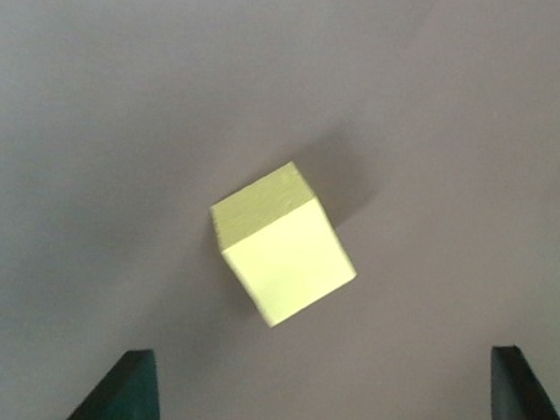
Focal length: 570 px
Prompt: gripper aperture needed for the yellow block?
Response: approx. 6.0 centimeters

